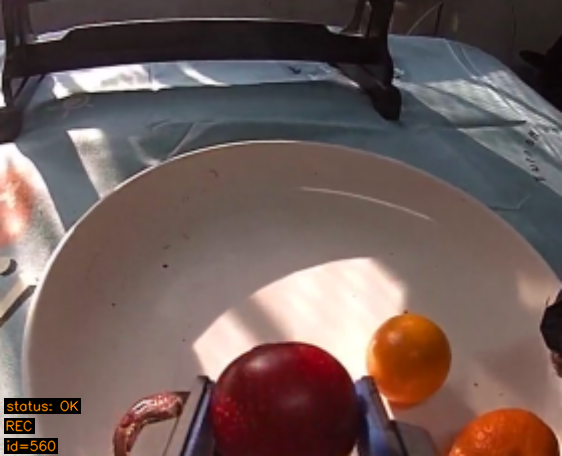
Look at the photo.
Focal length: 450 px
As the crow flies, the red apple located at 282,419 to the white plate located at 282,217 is 17 centimetres.
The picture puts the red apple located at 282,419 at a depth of 9 centimetres.
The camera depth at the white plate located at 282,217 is 26 centimetres.
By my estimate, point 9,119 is 31 centimetres from the camera.
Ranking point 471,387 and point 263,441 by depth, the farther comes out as point 471,387.
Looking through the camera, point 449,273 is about 24 centimetres away.
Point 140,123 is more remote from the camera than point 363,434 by 22 centimetres.
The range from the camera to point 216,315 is 20 centimetres.
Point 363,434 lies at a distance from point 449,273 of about 16 centimetres.
